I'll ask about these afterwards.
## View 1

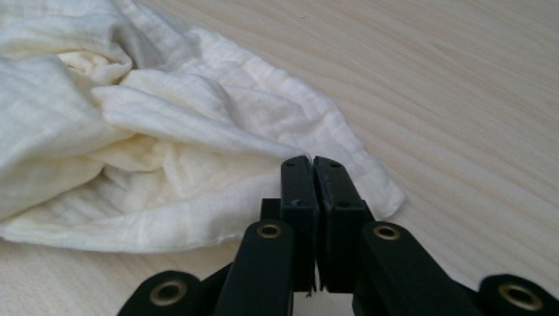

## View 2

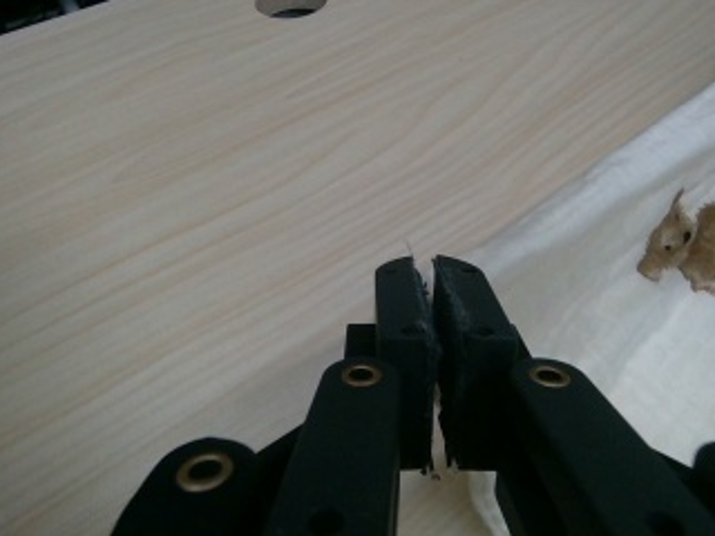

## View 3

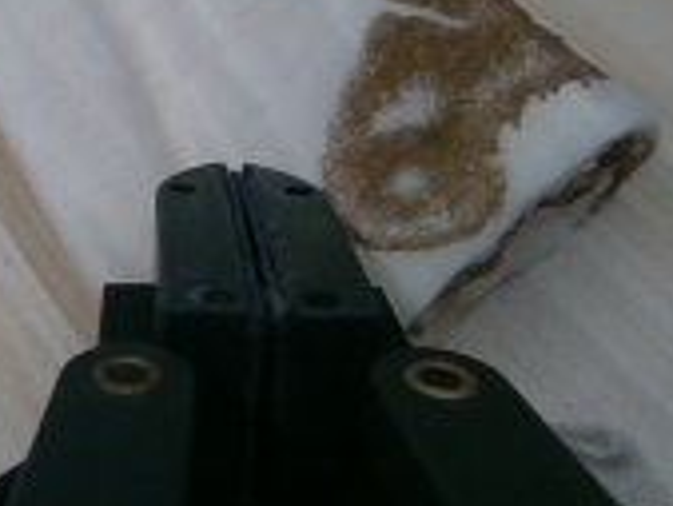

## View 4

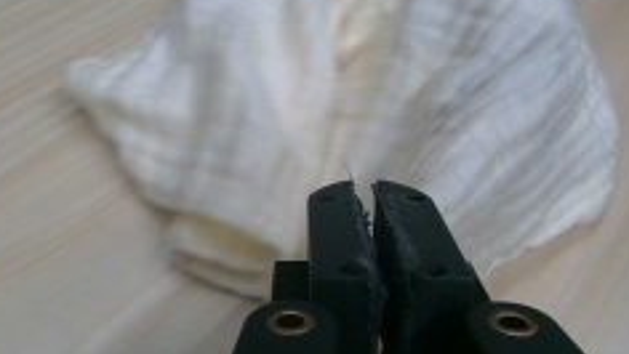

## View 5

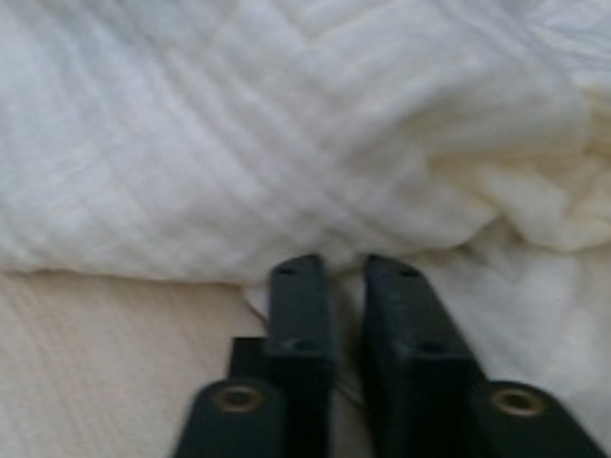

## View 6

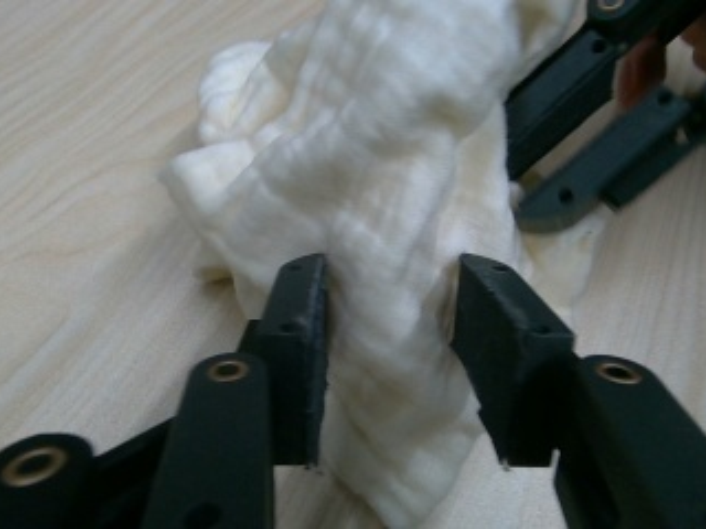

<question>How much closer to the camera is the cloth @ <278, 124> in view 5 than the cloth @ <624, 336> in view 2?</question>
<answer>9.0 cm</answer>
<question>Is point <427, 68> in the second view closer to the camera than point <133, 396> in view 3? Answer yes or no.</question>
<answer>no</answer>
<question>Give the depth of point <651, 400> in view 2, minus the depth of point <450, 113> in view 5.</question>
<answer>7.7 cm</answer>
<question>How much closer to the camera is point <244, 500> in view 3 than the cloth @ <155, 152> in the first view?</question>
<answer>3.1 cm</answer>
